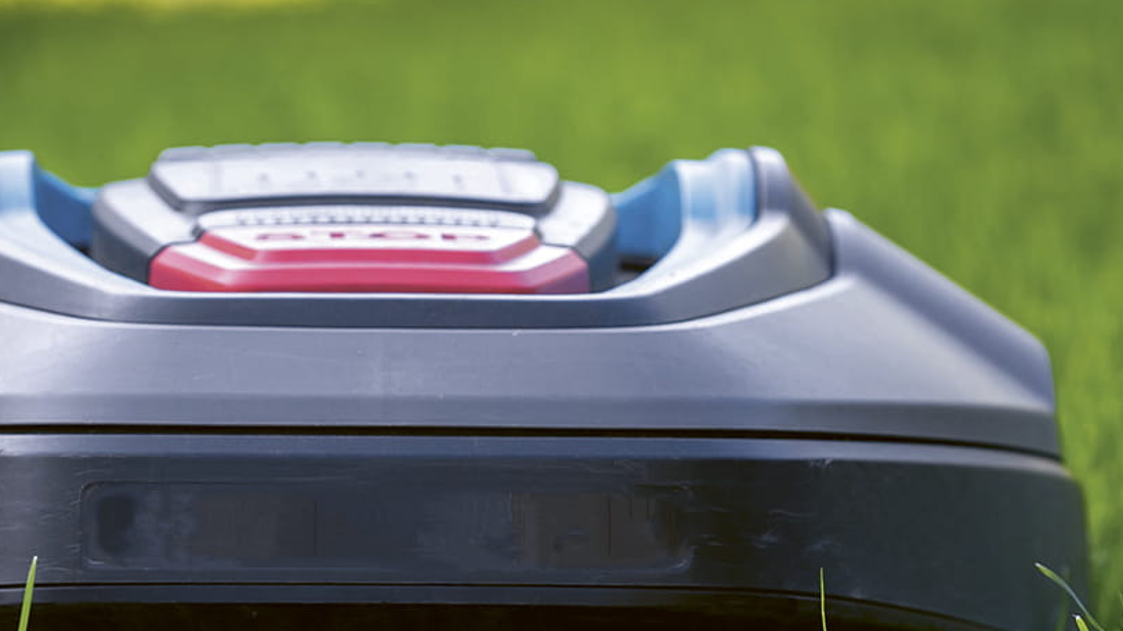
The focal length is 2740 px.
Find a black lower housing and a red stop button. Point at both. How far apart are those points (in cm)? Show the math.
Black lower housing: pixel (344, 620), depth ≈ 69.9 cm
Red stop button: pixel (369, 261), depth ≈ 74.2 cm
Gap in the image plane ≈ 9.6 cm
Depth gap = 74.2 - 69.9 = 4.3 cm
Straight-line distance = √(gap in the image plane² + depth gap²) = √(9.6² + 4.3²) = 10.5 cm
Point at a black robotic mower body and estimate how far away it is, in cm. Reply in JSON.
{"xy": [344, 496], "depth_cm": 69.2}
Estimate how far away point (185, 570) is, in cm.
69.3
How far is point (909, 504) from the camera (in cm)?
72.3
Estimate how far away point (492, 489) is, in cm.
69.2
